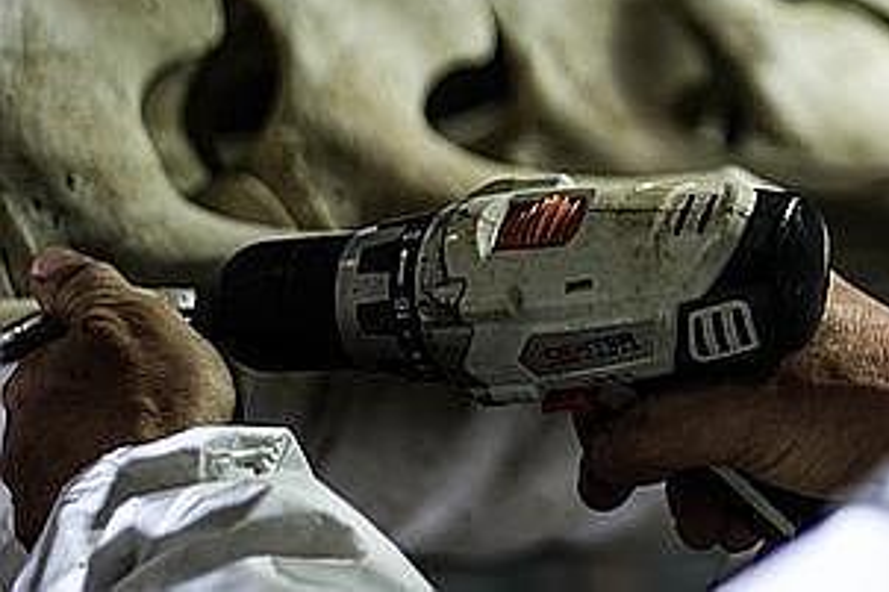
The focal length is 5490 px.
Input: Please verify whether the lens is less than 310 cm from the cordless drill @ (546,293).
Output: Yep
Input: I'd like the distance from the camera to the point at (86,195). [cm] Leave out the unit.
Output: 193.7
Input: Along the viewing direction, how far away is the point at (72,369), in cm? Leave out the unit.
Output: 180.9
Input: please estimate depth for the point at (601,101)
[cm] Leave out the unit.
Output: 223.2
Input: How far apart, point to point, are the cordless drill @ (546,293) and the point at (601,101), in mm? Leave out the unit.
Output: 483
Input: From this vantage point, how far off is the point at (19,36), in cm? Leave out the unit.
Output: 192.1
